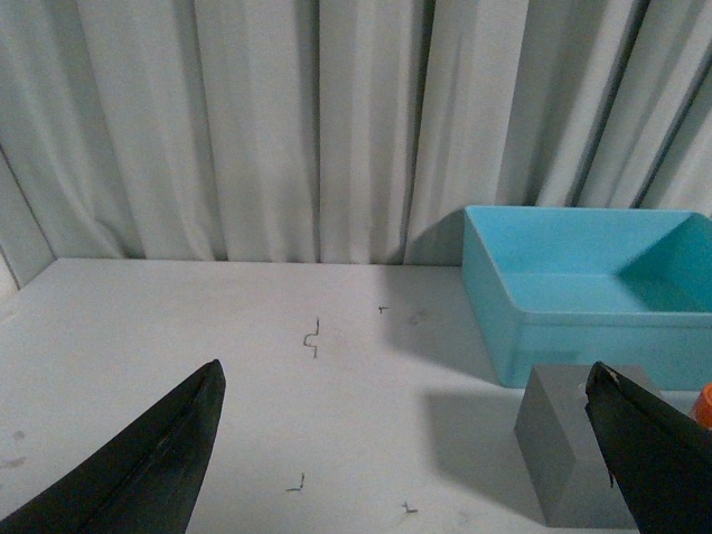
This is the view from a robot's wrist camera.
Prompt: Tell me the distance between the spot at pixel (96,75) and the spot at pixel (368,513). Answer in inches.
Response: 21.1 inches

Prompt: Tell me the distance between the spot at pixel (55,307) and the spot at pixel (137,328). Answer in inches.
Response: 5.0 inches

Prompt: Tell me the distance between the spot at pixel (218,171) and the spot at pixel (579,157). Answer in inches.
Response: 18.1 inches

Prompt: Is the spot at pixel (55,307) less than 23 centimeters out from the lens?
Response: No

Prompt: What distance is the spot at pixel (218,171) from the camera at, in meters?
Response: It's about 0.573 meters away.

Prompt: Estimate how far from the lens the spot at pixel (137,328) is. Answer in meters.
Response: It's 0.526 meters away.

